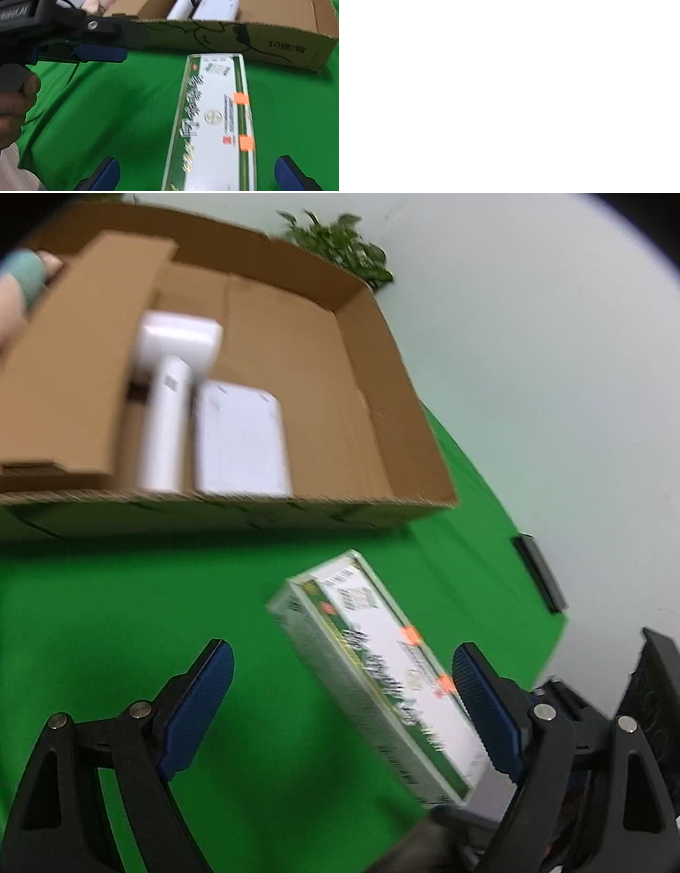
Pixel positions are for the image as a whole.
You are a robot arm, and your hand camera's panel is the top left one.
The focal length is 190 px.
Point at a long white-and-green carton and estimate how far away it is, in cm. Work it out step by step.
Location: (211, 144)
Edge pixels: (169, 144), (255, 149)
Apparent size = √((255 - 169)² + (149 - 144)²) = 86 px
Actual size ≈ 7.2 cm
Depth = focal length × actual size / apparent size = 190 × 7.2 / 86 = 15.9 cm
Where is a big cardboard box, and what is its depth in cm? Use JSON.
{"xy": [258, 43], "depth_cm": 21.6}
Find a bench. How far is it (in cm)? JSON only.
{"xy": [334, 135], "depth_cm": 17.1}
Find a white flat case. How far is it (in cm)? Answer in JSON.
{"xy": [216, 9], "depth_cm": 28.7}
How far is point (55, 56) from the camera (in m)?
0.164
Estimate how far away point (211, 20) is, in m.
0.203
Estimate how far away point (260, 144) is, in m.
0.184
